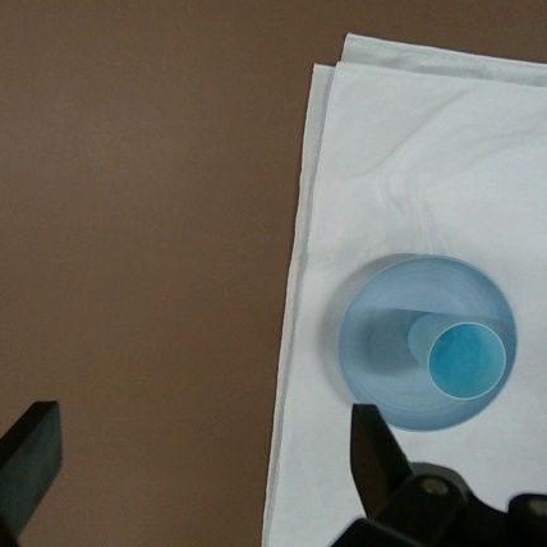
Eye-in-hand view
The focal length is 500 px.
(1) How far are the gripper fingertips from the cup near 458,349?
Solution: 17.4 inches
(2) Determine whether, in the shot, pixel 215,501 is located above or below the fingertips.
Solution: below
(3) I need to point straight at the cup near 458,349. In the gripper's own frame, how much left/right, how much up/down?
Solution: right 9.7 inches, down 3.2 inches
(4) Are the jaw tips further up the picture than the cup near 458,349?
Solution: no
